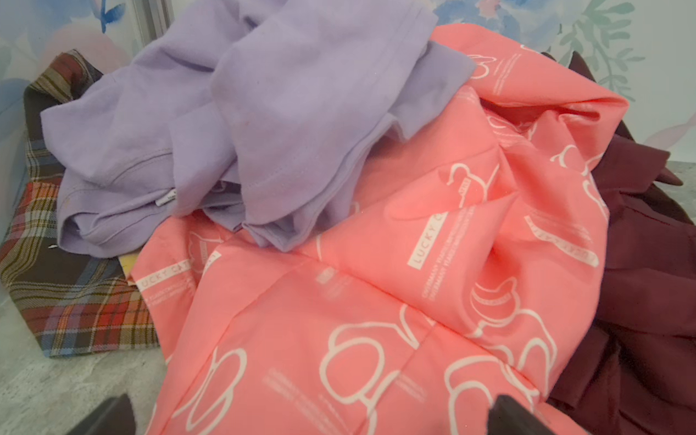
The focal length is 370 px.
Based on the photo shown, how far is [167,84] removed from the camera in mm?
226

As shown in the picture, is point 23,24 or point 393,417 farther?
point 23,24

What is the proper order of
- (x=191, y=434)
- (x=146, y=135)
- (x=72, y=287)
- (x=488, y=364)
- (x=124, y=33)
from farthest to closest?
(x=124, y=33), (x=72, y=287), (x=146, y=135), (x=488, y=364), (x=191, y=434)

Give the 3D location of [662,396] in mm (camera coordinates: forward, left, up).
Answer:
(217, -164, -88)

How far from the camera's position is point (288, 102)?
152 mm

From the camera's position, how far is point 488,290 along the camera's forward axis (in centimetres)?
16.7

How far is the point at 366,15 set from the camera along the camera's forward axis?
0.713 feet

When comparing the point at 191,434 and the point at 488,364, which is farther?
the point at 488,364

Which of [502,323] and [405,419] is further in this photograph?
[502,323]

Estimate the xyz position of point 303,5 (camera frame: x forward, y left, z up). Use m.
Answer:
(0.178, 0.023, 0.099)

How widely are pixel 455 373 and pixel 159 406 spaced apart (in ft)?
0.34

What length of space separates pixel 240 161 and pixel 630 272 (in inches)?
8.28

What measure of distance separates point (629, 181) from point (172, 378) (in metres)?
0.26

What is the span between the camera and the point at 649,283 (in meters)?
0.21

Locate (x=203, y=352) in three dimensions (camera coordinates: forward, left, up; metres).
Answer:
(0.130, 0.053, -0.046)

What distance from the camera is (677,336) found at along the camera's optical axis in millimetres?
206

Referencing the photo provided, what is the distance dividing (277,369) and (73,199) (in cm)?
23.3

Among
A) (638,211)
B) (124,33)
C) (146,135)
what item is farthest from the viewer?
(124,33)

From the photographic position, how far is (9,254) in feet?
0.84

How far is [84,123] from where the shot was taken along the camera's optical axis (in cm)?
24.5

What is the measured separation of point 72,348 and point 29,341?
38 millimetres

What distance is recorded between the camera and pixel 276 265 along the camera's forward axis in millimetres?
166

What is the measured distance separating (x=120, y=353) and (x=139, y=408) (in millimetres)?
40
